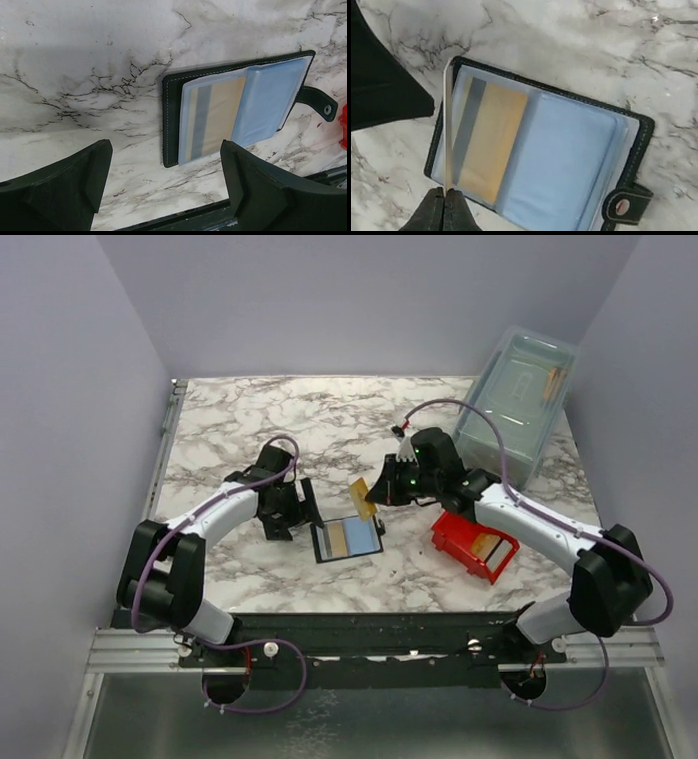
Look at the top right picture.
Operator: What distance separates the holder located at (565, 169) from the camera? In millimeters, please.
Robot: In this image, the depth of the holder located at (565, 169) is roughly 275mm.
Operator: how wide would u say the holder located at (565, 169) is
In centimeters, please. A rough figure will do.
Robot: The width across the holder located at (565, 169) works out to 10cm.
